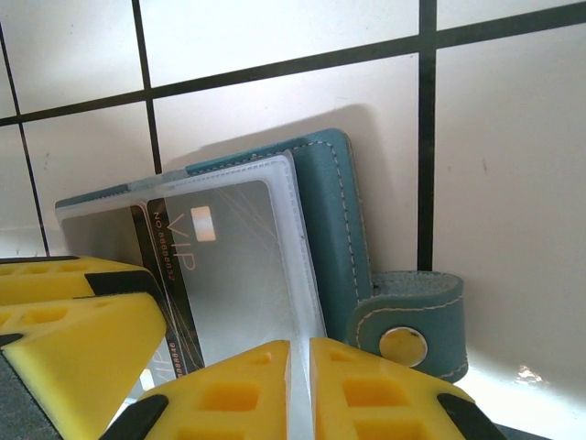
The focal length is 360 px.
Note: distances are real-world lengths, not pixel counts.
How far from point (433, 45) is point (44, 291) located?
0.138m

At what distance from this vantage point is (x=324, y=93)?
10.0 cm

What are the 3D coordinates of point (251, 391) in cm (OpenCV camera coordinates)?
(-0.8, 3.2, 6.9)

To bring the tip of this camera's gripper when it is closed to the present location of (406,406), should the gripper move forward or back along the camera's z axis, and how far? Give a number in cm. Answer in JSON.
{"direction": "back", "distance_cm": 3.2}

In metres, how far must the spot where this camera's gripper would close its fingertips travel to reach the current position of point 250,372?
0.024

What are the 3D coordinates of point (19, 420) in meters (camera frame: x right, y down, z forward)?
(-0.062, 0.045, 0.082)

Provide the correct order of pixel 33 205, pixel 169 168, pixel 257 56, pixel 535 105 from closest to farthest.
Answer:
pixel 535 105, pixel 257 56, pixel 169 168, pixel 33 205

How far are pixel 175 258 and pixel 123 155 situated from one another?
56 mm

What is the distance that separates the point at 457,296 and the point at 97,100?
0.503 ft

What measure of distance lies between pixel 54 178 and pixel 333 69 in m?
0.155

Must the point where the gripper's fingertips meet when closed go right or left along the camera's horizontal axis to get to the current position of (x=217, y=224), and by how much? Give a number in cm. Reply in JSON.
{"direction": "left", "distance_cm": 2.5}

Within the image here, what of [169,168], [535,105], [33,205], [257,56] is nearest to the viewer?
[535,105]

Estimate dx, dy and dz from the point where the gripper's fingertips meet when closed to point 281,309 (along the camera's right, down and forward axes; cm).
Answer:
(-0.5, -1.0, 1.0)

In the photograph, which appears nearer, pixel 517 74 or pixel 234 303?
pixel 517 74

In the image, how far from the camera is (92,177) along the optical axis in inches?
6.41

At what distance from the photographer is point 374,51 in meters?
0.092

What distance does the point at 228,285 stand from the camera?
0.373ft

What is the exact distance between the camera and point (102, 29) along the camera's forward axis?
140mm

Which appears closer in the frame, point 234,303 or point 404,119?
point 404,119

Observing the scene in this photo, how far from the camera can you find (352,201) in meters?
0.094

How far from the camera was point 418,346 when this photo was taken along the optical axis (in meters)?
0.076

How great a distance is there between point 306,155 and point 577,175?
6.0cm

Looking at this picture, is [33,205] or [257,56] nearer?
[257,56]

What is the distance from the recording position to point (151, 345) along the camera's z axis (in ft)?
0.367

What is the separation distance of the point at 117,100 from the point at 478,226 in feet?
0.451

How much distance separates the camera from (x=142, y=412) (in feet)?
0.191

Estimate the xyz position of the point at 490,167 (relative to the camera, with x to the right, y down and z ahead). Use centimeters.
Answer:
(4.6, -1.3, 8.4)
